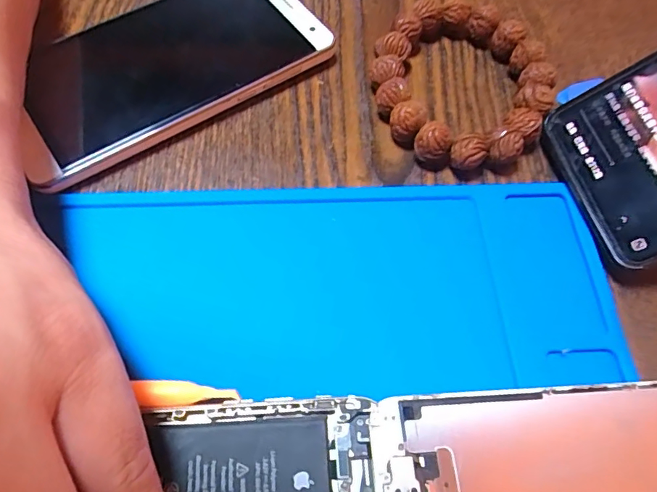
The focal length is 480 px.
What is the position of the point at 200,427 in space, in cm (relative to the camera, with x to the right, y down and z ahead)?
(-4.0, 5.6, 14.3)

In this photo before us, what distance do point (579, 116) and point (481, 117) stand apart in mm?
39

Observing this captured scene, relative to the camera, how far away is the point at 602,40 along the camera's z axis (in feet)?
0.80

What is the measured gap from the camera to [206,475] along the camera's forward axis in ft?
0.45

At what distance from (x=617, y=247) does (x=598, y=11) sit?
0.474 ft

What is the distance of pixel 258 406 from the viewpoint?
14.6 centimetres

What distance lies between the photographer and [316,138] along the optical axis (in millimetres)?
206

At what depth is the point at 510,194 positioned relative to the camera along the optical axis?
19.5 centimetres

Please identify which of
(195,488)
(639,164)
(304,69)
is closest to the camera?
(195,488)

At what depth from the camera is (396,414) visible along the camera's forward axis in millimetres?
144

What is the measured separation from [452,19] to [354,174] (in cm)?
9.8

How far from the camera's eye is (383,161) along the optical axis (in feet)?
0.66

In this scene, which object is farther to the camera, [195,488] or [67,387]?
[195,488]

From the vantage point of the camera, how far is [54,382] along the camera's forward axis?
0.10 meters

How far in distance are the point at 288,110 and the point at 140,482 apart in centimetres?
15.8

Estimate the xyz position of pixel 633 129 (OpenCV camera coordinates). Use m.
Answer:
(0.115, -0.044, 0.186)

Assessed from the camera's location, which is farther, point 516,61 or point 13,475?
point 516,61

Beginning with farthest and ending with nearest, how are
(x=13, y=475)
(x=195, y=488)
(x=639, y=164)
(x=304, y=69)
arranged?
1. (x=304, y=69)
2. (x=639, y=164)
3. (x=195, y=488)
4. (x=13, y=475)

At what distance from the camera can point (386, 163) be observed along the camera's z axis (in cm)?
20.1

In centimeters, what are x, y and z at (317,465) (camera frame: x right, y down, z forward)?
(-0.3, 6.6, 14.0)

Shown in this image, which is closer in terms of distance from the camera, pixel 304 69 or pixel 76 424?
pixel 76 424

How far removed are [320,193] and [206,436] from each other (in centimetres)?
9.9

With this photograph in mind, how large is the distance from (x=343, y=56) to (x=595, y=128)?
0.373ft
